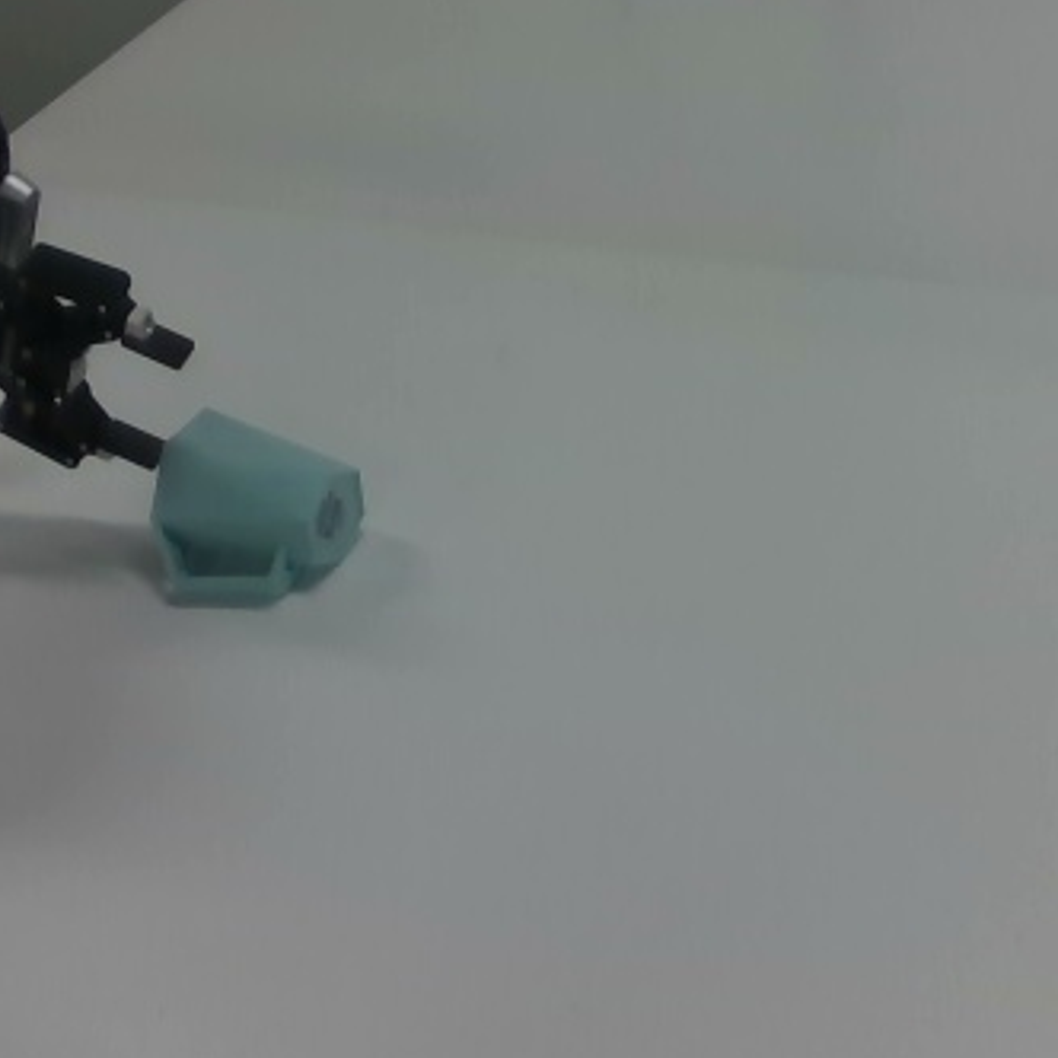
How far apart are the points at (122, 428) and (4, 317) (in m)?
0.105
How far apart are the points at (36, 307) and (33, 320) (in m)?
0.008
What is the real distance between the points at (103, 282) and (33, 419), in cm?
13.2
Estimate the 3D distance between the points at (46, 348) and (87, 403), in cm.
6.8
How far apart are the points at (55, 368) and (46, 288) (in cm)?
6.3
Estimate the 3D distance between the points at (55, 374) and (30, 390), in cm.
1.9
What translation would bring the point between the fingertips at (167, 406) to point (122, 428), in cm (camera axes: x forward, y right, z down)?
3.3, -3.4, 1.4
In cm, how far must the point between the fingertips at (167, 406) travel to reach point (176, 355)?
5.0
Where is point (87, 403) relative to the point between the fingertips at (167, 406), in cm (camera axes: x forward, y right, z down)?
3.1, -5.4, -0.1
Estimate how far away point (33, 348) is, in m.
1.114
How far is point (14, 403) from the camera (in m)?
1.172
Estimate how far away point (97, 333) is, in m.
1.098
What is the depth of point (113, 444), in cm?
116.4
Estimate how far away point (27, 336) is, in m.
1.115
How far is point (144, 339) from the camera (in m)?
1.099
